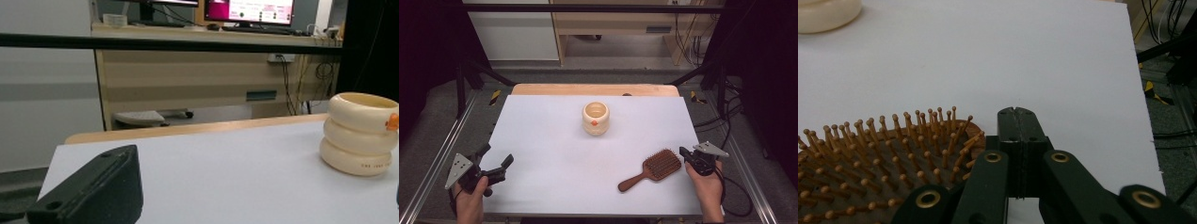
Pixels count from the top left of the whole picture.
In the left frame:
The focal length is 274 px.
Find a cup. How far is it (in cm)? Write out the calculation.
Pixel: (364, 135)
Edge pixels: (324, 124), (396, 143)
Span in the image = √((396 - 324)² + (143 - 124)²) = 74 px
True span ≈ 9.9 cm
Distance from the camera = focal length · true span / span in the image = 274 · 9.9 / 74 = 36.7 cm
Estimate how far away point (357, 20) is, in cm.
151.4
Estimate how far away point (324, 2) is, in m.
3.206
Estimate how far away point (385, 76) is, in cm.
140.6
